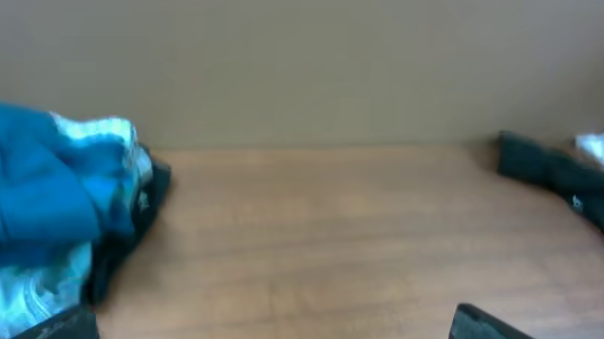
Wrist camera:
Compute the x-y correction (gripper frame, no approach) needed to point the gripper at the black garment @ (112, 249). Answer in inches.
It's 6.9 inches to the left and 6.1 inches down.
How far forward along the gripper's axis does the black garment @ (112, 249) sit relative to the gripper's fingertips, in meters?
0.253 meters forward.
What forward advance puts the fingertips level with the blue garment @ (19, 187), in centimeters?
24.0 centimeters from the fingertips.
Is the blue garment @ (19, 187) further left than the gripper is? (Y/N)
Y
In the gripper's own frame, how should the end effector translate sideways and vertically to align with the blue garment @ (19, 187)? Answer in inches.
In the end effector's frame, pointing the fingers straight at the blue garment @ (19, 187) calls for a shift of 9.6 inches to the left and 3.0 inches down.
